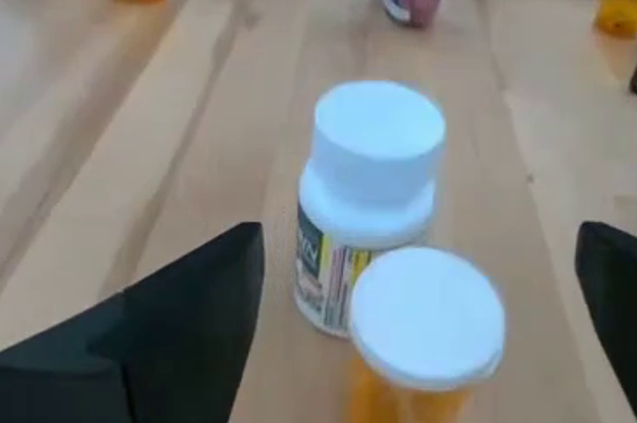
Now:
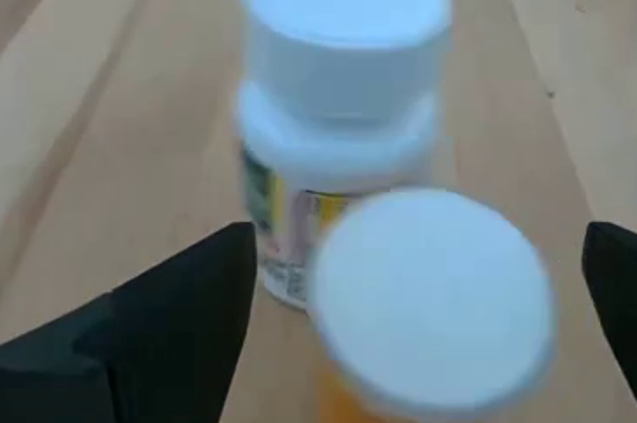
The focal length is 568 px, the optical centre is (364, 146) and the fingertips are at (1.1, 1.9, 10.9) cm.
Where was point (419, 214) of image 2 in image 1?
[420, 263]
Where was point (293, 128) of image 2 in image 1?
[339, 204]
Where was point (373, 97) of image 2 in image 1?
[392, 186]
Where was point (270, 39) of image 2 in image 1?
[331, 147]
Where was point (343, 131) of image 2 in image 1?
[373, 208]
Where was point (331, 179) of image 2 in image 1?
[362, 239]
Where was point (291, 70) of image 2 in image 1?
[340, 166]
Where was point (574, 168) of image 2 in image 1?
[544, 238]
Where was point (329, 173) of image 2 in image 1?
[361, 235]
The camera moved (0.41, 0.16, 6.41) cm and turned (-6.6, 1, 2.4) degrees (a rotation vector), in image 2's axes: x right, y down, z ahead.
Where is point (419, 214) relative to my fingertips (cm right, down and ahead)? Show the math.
Match in image 1: (420, 263)
Lens distortion: small
With the camera's turn undone = (420, 263) rotated by (6.6, -1, -2.4) degrees = (413, 194)
Parallax in y = 194 - 214 = -20 px
Pixels from centre = 194 - 146 = 48 px
Depth = (focal length * move down - pixels from centre * move ahead) / parallax = (568 * 0.16 - 48 * 6.41) / (-20) = (90.88 - 307.68) / (-20) = -216.8 / (-20) = 10.8 cm
Right of the camera = (x - centre x) * depth / focal length = (419 - 364) * 10.8 / 568 = 1.0 cm
Down from the camera = (y - centre y) * depth / focal length = (214 - 146) * 10.8 / 568 = 1.3 cm
Offset = (right, down, depth) - fingertips = (1.0, 1.3, 10.8) - (1.1, 1.9, 10.9) = (-0.1, -0.6, -0.1) cm
Between the fingers? yes
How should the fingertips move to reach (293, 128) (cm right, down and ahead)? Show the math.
Match in image 1: (339, 204)
Lens distortion: small
With the camera's turn undone = (339, 204) rotated by (6.6, -1, -2.4) degrees = (330, 140)
Parallax in x = 330 - 293 = 37 px
Pixels from centre = 330 - 364 = -34 px
Depth = (focal length * move right - pixels from centre * move ahead) / parallax = (568 * 0.41 - (-34) * 6.41) / 37 = (232.88 - (-217.94)) / 37 = 450.82 / 37 = 12.2 cm
Right of the camera = (x - centre x) * depth / focal length = (293 - 364) * 12.2 / 568 = -1.5 cm
Down from the camera = (y - centre y) * depth / focal length = (128 - 146) * 12.2 / 568 = -0.4 cm
Offset = (right, down, depth) - fingertips = (-1.5, -0.4, 12.2) - (1.1, 1.9, 10.9) = (-2.6, -2.3, 1.3) cm
Between the fingers? no
